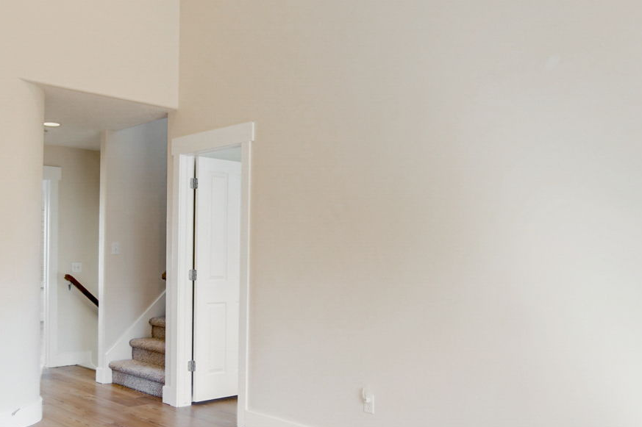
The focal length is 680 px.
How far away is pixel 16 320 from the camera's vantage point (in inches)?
172

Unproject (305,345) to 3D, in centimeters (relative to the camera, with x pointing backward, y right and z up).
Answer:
(-432, -11, -86)

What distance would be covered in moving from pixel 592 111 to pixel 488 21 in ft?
2.37

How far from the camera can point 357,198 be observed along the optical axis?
161 inches

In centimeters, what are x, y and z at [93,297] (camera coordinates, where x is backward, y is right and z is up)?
(-684, -240, -88)

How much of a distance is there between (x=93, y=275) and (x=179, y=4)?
3.08 m

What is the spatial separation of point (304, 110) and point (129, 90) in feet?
4.82

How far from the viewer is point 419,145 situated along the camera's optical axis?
380 centimetres

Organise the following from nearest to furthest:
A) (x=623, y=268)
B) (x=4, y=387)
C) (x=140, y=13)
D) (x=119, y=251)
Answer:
(x=623, y=268)
(x=4, y=387)
(x=140, y=13)
(x=119, y=251)

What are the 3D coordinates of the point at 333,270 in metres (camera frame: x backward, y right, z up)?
(-4.18, 0.06, -0.36)

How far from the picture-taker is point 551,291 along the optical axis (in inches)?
128

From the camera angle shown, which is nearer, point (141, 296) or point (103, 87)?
point (103, 87)

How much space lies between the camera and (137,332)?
6.34 m

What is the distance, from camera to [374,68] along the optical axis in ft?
13.3

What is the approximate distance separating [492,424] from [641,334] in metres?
0.84

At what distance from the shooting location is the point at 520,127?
341 cm

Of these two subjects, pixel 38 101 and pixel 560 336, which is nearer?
pixel 560 336

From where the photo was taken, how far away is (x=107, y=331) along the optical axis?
6.11 m

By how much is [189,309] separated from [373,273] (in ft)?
6.02

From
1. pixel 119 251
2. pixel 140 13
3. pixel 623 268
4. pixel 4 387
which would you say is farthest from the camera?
pixel 119 251

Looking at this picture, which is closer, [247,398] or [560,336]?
[560,336]

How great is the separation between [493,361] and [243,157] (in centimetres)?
226

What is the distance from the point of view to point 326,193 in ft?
13.9
